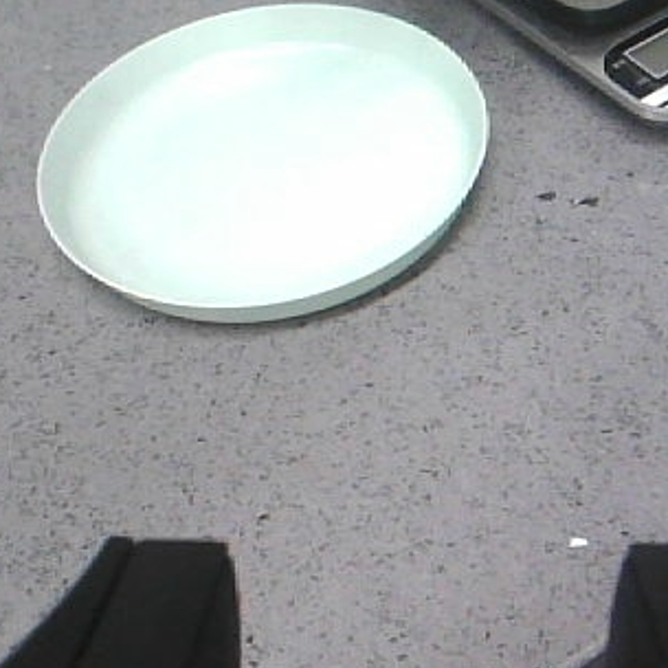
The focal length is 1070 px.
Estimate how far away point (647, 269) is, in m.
0.403
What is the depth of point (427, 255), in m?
0.416
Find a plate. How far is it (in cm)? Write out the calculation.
Pixel: (264, 157)
Endpoints: (36, 192), (489, 136)
Size in the image = sqrt((489 - 36)**2 + (192 - 136)**2) = 456 px
True size ~ 18.1 cm
Depth = focal length * true size / size in the image = 1070 * 18.1 / 456 = 42.5 cm
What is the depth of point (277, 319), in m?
0.402
